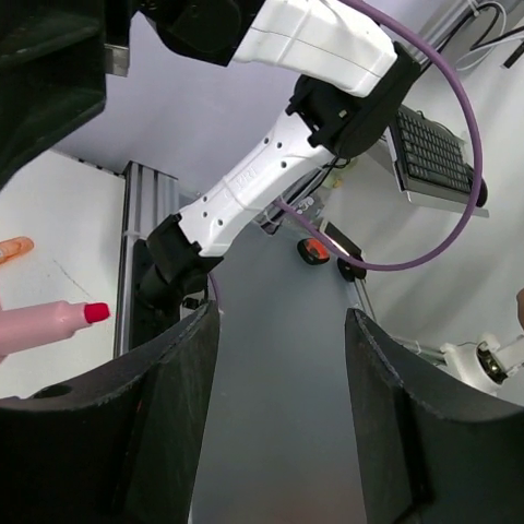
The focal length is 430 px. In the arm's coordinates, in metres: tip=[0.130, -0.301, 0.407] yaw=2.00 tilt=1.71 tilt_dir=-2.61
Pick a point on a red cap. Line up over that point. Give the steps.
Red cap: pixel (97, 311)
Spot straight below the gripper: below the image
Offset right in the image ≈ -0.054 m
Offset up in the image ≈ -0.025 m (measured parallel to the ground, though from here the point appears above the landing spot)
Image right, in the arm's axes = (cos(yaw), sin(yaw)) = (cos(2.00), sin(2.00)) = (-0.416, 0.909)
Image up, in the arm's axes = (-sin(yaw), cos(yaw)) = (-0.909, -0.416)
Move = offset right × image right + offset up × image up = -0.054 × (-0.416, 0.909) + (-0.025) × (-0.909, -0.416) = (0.045, -0.039) m
Target = tip + move = (0.130, -0.301) + (0.045, -0.039) = (0.175, -0.340) m
Length of the move = √(0.045² + (-0.039)²) = 0.060 m
Lined up before moving (within 0.02 m)? 0.060 ≥ 0.02, so no
